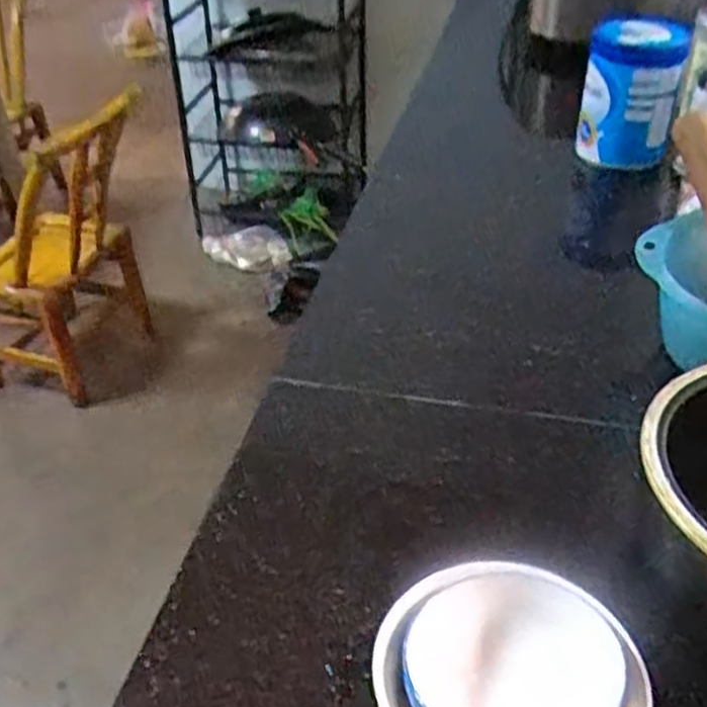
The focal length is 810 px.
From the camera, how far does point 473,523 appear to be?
0.66 meters

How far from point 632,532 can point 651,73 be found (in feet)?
2.35

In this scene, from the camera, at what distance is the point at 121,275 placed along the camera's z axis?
1.80 m

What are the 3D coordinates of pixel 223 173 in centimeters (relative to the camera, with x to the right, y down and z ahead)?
(-39.8, -54.9, 247.5)

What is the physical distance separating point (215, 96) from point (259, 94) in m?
0.18

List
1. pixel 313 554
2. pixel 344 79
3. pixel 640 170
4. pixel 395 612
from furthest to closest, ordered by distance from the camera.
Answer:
pixel 344 79
pixel 640 170
pixel 313 554
pixel 395 612

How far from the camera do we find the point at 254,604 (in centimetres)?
61.2

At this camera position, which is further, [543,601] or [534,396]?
[534,396]

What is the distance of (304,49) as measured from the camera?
7.615 feet

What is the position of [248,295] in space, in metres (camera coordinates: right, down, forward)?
(-0.287, -0.157, 2.214)

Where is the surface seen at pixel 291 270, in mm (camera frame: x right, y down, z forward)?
(-162, -218, 2135)

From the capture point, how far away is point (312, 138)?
230.3 centimetres

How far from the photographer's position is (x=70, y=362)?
1.85 meters

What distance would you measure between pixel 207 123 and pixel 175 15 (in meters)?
0.45

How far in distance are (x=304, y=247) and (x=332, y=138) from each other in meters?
0.38

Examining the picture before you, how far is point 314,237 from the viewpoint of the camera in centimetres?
211.6

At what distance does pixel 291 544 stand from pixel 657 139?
84.4cm

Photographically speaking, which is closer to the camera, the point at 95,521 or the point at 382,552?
the point at 382,552

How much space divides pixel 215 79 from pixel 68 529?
4.174 feet

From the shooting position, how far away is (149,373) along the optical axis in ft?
6.57

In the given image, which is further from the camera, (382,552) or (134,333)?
(134,333)

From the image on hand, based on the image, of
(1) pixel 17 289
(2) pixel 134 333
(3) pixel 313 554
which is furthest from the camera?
(2) pixel 134 333

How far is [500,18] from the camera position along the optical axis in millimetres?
1964
